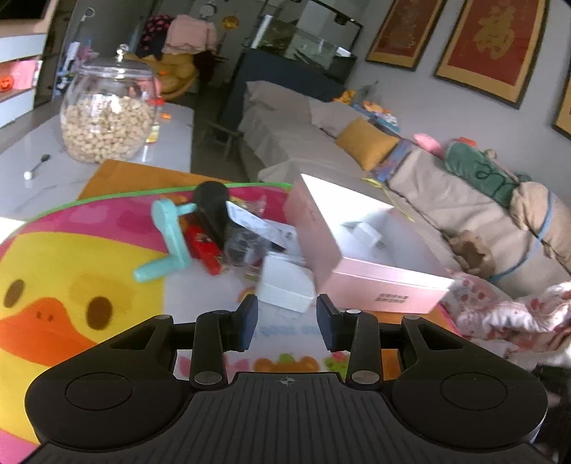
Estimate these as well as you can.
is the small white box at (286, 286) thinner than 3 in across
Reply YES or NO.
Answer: YES
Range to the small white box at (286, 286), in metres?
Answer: 0.250
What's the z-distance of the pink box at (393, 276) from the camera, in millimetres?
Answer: 275
